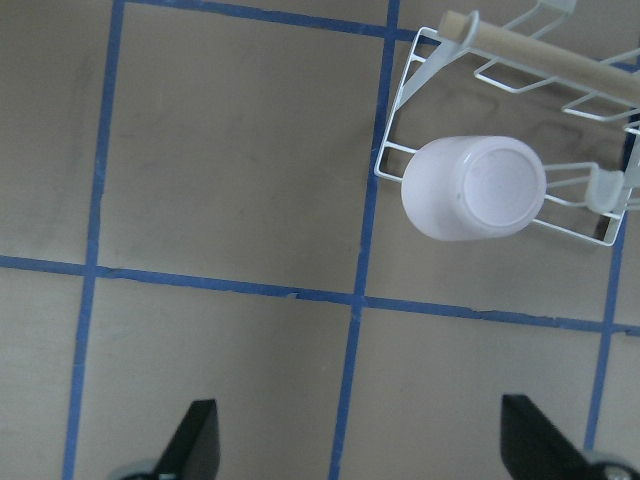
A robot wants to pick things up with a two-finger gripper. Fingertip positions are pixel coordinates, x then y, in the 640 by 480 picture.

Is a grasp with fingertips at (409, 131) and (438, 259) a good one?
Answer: No

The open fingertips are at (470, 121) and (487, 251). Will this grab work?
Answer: Yes

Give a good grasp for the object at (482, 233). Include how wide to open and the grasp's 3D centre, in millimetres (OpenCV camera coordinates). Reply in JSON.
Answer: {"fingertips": [[463, 122], [479, 253]], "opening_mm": 82, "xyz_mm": [94, -32, 291]}

